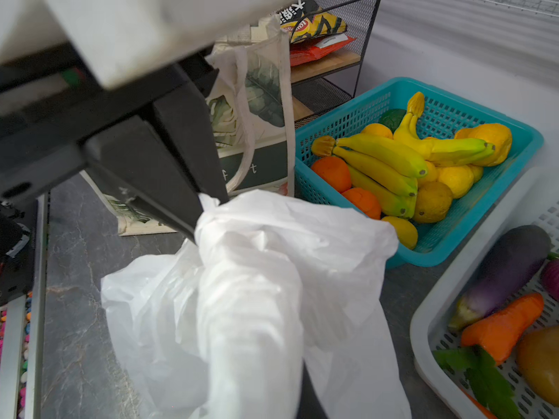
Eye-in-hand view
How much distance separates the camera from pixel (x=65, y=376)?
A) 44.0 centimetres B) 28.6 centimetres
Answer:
B
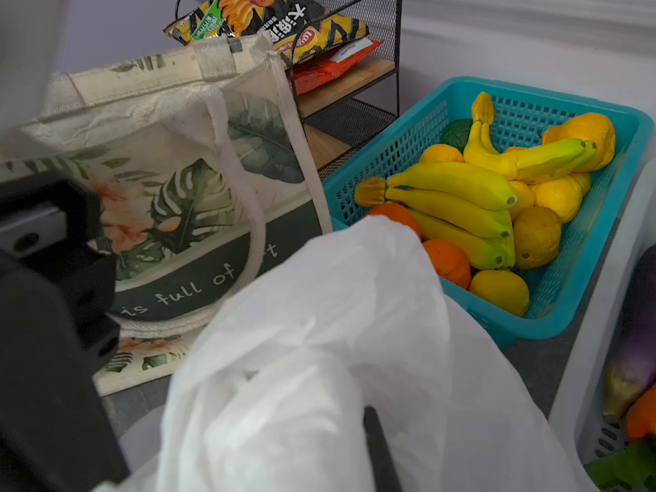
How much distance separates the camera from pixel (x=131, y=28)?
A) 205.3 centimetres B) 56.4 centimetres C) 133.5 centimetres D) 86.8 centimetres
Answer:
B
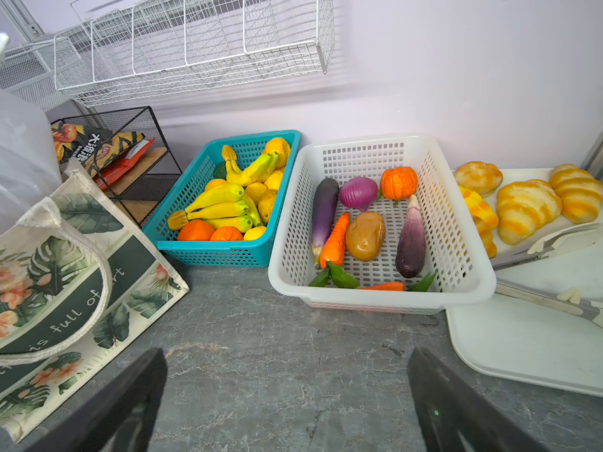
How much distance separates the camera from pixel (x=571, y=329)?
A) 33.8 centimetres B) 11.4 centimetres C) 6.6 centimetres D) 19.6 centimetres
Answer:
A
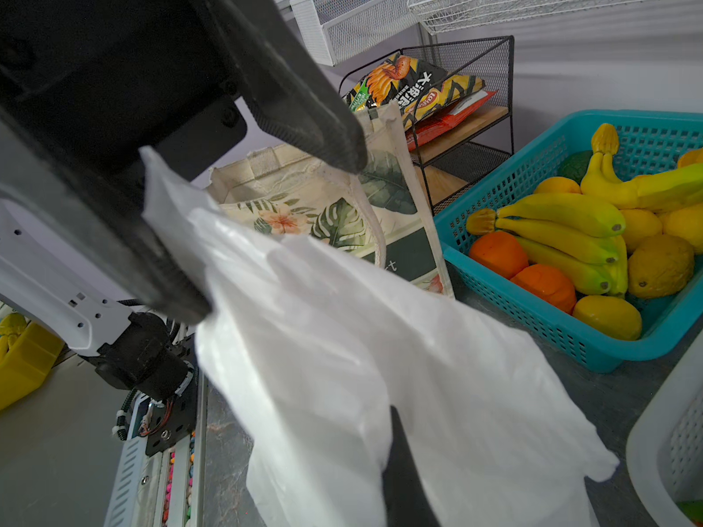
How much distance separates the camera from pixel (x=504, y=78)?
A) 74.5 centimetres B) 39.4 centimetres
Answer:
B
